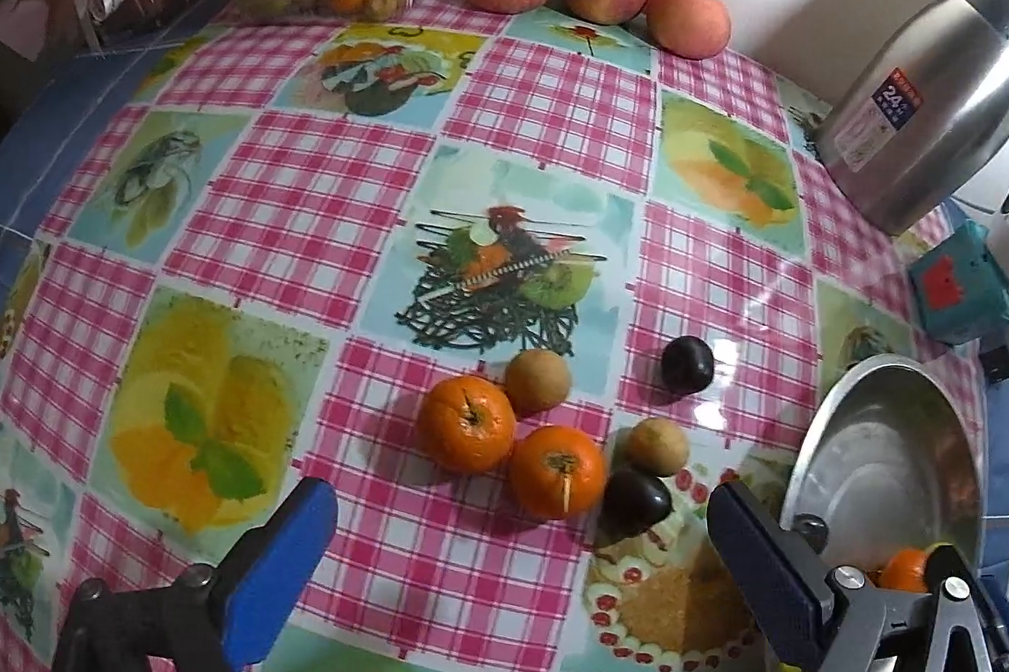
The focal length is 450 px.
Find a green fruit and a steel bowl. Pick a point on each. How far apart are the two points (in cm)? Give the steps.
Green fruit: at (561, 285), depth ≈ 21.1 cm
Steel bowl: at (884, 468), depth ≈ 20.6 cm
Difference in the image plane ≈ 23.8 cm
Depth difference = 21.1 − 20.6 = 0.5 cm
Total distance = √(difference in the image plane² + depth difference²) = √(23.8² + 0.5²) = 23.8 cm
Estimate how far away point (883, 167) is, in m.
0.239
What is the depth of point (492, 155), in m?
0.232
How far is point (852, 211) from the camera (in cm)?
27.7
